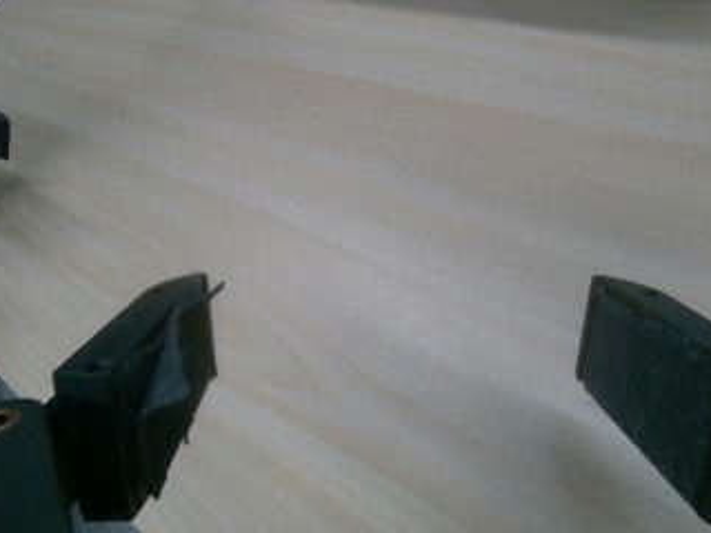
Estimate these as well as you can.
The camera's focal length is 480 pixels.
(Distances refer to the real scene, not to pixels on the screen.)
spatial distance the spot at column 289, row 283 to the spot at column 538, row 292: 0.084 m.
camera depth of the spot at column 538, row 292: 0.149 m.
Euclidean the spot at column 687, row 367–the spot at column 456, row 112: 0.148 m.
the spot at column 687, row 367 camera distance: 0.070 m.
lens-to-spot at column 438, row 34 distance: 0.224 m.
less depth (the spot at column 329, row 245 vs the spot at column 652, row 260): The spot at column 652, row 260.
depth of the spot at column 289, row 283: 0.175 m.
